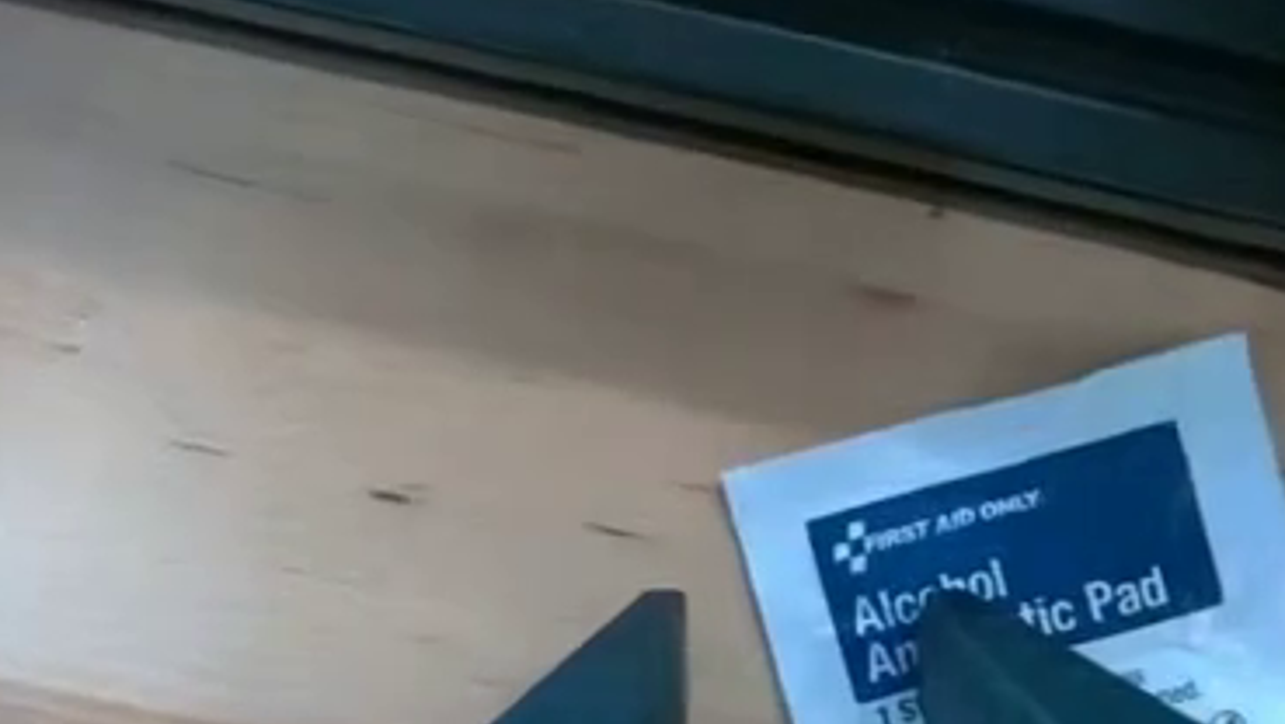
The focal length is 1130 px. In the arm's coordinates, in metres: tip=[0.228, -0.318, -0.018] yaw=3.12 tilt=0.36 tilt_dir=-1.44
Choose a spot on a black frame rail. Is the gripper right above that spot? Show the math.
Black frame rail: pixel (621, 22)
Spot straight below the gripper: (816, 632)
Offset right in the image ≈ -0.016 m
Offset up in the image ≈ 0.052 m
Image right, in the arm's axes = (cos(yaw), sin(yaw)) = (cos(3.12), sin(3.12)) = (-1.000, 0.022)
Image up, in the arm's axes = (-sin(yaw), cos(yaw)) = (-0.022, -1.000)
Move = offset right * image right + offset up * image up = -0.016 * (-1.000, 0.022) + 0.052 * (-0.022, -1.000) = (0.015, -0.052) m
New position = tip + move = (0.228, -0.318) + (0.015, -0.052) = (0.243, -0.370) m
Length of the move = sqrt(0.015^2 + (-0.052)^2) = 0.054 m
Lined up (within 0.02 m)? 0.054 >= 0.02, so no
